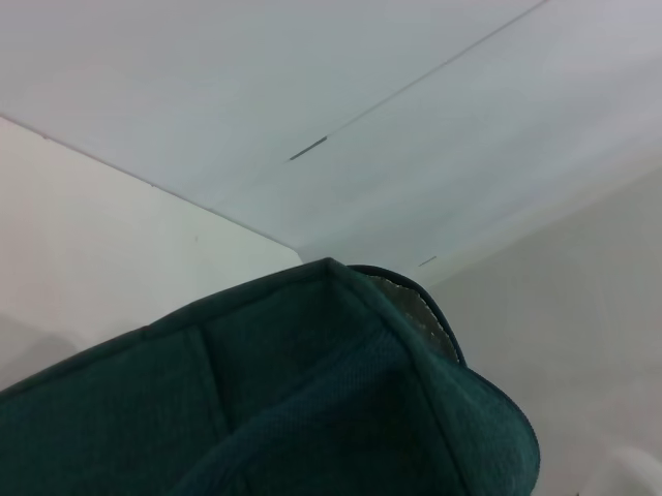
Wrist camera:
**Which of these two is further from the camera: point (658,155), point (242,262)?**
Point (658,155).

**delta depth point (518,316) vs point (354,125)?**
101.8 cm.

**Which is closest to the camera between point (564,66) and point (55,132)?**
Point (55,132).

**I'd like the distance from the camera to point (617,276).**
159.8 cm.

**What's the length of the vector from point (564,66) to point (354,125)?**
28.1 cm.

